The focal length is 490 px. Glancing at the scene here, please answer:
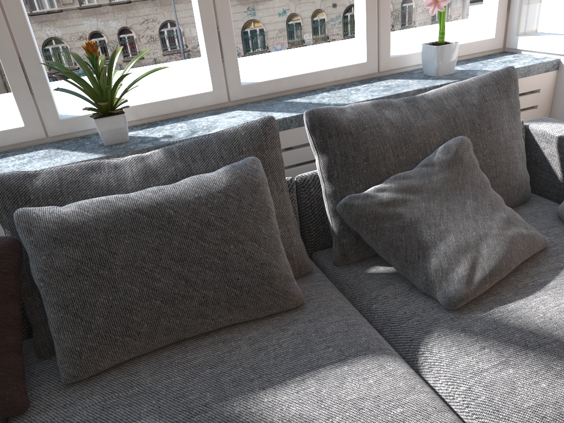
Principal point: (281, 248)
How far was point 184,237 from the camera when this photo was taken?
1244mm

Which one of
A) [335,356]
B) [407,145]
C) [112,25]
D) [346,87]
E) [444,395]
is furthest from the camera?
[112,25]

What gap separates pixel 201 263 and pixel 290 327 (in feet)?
0.95

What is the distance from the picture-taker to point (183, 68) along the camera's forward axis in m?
49.0

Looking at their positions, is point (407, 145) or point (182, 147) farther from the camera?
point (407, 145)

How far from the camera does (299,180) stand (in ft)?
5.27

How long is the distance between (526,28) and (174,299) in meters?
29.9

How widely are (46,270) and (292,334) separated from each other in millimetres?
623

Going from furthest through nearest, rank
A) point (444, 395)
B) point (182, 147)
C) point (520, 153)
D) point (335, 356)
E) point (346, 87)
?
point (346, 87) → point (520, 153) → point (182, 147) → point (335, 356) → point (444, 395)

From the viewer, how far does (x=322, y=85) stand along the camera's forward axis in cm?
208

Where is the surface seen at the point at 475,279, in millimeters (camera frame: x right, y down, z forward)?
(515, 84, 1300)

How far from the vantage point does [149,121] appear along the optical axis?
188cm

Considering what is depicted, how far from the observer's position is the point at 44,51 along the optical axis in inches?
1929

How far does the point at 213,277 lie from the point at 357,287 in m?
0.46

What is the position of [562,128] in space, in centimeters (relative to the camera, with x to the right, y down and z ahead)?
(103, -44, 179)

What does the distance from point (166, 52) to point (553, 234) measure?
5452cm

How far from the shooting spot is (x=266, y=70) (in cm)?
4530

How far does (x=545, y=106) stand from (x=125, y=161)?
6.05ft

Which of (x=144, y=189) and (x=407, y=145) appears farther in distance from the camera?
(x=407, y=145)

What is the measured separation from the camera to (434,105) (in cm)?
161

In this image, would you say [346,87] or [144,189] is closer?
[144,189]

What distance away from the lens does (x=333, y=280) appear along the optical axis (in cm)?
157

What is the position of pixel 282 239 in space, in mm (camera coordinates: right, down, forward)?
(1, -25, 1462)
